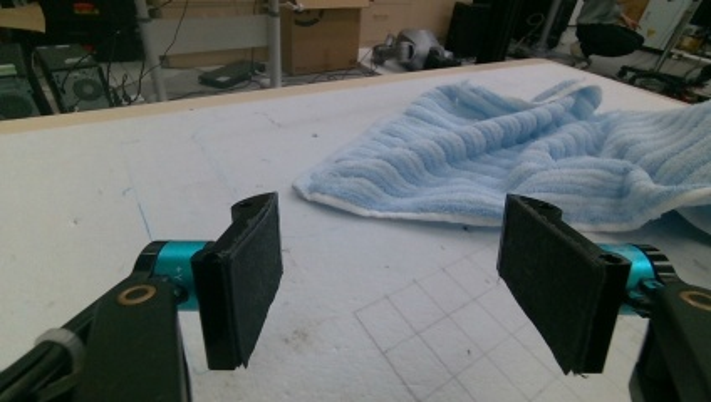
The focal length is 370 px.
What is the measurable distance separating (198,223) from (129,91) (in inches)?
76.93

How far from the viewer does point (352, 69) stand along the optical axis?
8.211 feet

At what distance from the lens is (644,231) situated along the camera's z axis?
24.8cm

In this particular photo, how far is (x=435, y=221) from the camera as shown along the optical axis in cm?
23.7

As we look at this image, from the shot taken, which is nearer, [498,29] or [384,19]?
[498,29]

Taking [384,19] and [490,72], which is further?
[384,19]

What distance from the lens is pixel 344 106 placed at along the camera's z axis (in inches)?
15.01

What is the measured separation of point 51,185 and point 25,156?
4.9cm

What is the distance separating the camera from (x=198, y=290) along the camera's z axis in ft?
0.228

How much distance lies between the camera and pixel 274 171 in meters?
0.269

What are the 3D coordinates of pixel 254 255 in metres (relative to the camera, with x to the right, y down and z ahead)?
(-0.023, 0.012, 0.081)

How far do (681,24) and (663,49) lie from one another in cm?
19.5

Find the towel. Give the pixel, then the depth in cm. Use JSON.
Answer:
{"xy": [503, 158], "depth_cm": 29.5}

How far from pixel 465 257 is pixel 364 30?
2851 mm

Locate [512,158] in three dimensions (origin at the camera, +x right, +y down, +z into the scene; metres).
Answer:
(0.126, -0.035, 0.294)

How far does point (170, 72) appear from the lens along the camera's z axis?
7.136 feet

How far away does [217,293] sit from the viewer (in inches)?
2.73
